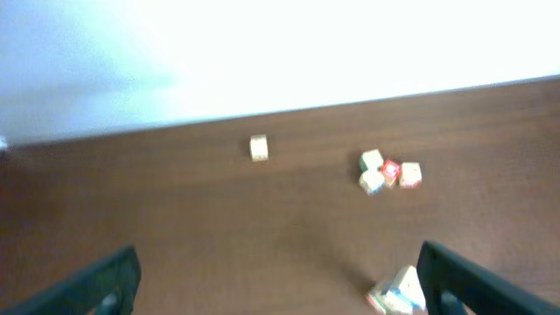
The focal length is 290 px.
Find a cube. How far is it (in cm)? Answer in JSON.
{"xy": [391, 167], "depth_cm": 50.9}
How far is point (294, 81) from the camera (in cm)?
56.9
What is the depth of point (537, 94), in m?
0.62
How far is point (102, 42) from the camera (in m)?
0.45
